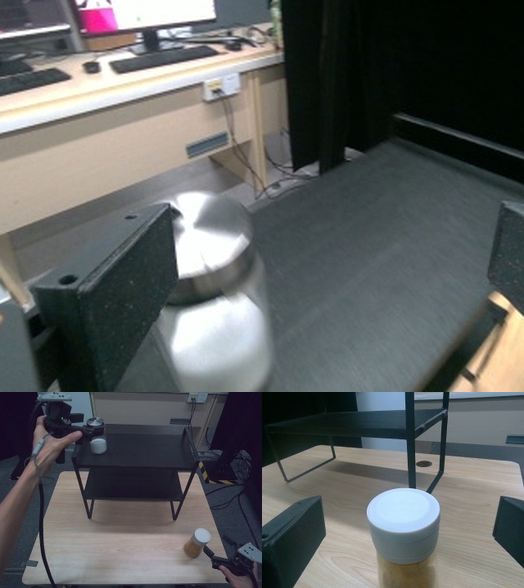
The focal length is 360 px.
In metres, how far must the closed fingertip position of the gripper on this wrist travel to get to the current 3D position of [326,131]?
1.567

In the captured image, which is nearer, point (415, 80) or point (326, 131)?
point (415, 80)

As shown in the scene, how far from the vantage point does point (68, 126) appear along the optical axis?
1382 millimetres

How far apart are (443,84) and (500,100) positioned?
207mm

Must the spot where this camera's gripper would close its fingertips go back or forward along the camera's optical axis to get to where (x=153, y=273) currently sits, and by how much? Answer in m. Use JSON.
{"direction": "back", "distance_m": 0.025}

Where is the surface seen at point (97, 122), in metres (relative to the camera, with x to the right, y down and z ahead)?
(-0.633, -0.289, 1.435)

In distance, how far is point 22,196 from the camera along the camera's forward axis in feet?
4.613

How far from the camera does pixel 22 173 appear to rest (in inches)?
53.86

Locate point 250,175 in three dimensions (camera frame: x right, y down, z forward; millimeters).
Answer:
(-60, -127, 2228)

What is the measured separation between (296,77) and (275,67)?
8.59 inches

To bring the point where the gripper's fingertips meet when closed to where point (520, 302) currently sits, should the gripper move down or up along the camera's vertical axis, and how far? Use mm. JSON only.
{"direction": "down", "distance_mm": 20}

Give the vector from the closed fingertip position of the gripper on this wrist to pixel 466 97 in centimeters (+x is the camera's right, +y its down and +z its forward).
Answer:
(67.6, -34.6, 103.9)

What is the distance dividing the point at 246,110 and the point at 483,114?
3.568 feet

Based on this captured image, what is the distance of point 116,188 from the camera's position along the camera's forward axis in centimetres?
161.8

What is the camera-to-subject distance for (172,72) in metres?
1.514

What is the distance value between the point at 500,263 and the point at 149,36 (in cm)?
189.6

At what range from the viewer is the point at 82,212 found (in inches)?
81.35

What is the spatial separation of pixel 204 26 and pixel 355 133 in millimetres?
985

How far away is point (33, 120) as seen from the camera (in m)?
1.284

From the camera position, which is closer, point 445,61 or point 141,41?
point 445,61

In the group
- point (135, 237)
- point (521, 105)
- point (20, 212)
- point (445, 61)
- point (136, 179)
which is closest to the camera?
point (135, 237)

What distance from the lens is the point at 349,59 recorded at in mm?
1476

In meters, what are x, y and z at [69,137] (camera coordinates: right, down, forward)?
(-0.720, -0.219, 1.403)

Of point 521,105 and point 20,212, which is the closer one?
point 521,105

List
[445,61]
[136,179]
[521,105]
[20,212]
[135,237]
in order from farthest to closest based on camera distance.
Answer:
1. [136,179]
2. [20,212]
3. [445,61]
4. [521,105]
5. [135,237]

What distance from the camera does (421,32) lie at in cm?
121.1

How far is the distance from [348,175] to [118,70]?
4.595 ft
